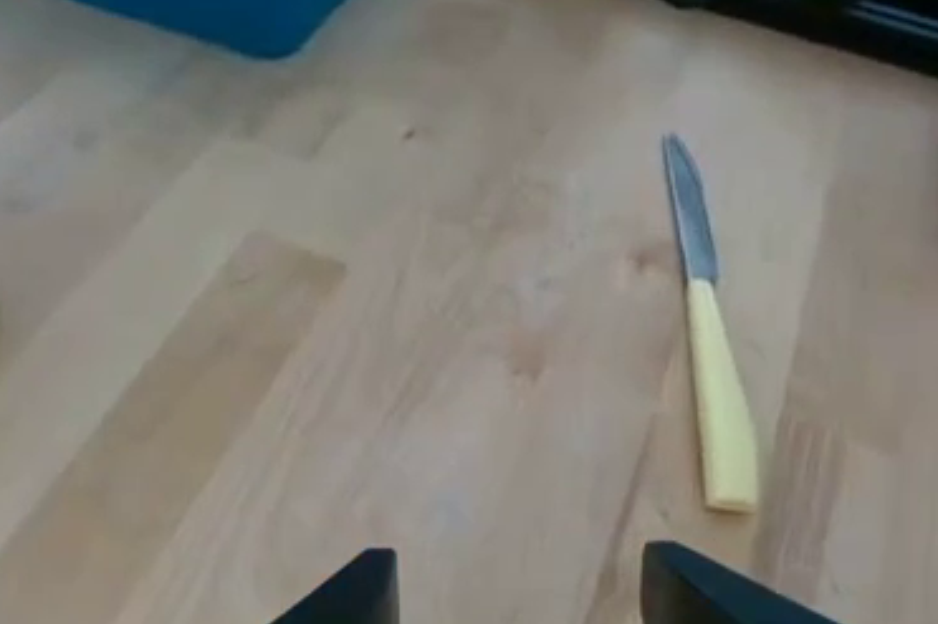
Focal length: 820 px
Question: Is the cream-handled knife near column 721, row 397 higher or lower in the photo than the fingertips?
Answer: In the photo, the cream-handled knife near column 721, row 397 appears higher than the fingertips.

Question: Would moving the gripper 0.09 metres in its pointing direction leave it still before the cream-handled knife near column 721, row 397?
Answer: Yes

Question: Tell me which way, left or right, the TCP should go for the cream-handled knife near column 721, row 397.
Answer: Right, I think.

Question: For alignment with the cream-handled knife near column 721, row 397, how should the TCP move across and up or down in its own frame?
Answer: Move the gripper 0.100 metres to the right and 0.042 metres down.

